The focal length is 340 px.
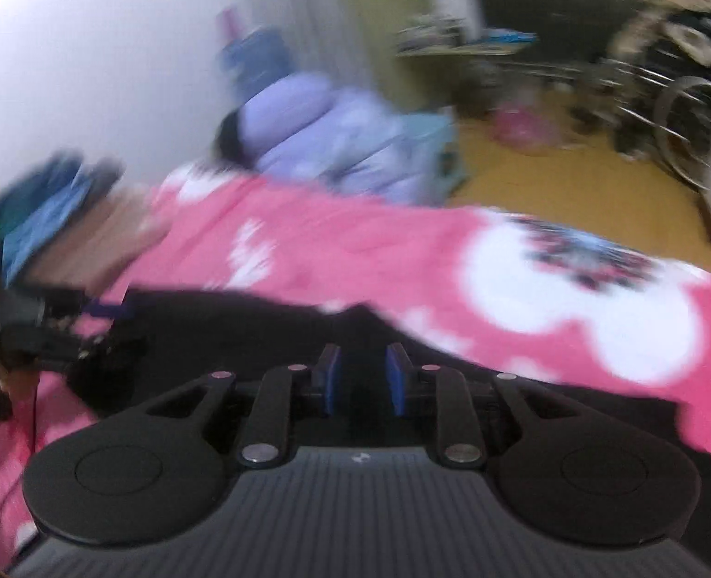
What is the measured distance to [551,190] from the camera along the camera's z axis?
108.6 centimetres

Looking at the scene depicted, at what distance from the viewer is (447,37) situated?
122.5cm

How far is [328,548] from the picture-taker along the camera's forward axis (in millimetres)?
36

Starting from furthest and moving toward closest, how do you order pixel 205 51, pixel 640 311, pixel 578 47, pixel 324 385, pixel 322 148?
pixel 578 47 → pixel 205 51 → pixel 322 148 → pixel 640 311 → pixel 324 385

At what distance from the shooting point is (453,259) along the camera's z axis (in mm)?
252

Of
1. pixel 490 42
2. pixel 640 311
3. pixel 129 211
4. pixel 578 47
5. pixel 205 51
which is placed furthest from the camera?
pixel 578 47

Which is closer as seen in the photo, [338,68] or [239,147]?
[239,147]

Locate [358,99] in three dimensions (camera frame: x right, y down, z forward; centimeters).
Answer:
(0.4, -44.7, 72.8)

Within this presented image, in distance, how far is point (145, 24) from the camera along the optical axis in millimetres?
800

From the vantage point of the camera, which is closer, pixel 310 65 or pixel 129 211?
pixel 129 211

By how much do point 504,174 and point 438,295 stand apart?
120.6cm

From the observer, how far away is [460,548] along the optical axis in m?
0.035

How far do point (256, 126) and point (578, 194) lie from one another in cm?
109.2

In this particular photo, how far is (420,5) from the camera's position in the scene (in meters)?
1.361

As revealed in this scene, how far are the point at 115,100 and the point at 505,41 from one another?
1696 mm

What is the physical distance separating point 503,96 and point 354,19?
30.70 inches

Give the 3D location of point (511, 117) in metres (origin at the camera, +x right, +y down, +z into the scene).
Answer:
(0.698, -0.766, 1.295)

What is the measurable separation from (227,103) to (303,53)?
367 millimetres

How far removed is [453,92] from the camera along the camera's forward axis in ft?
5.870

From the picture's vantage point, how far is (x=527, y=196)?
43.17 inches

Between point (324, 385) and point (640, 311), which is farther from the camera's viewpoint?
point (640, 311)

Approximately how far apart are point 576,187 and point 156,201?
4.303 feet

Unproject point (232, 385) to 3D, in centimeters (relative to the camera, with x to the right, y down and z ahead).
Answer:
(-3.1, 2.5, 8.2)
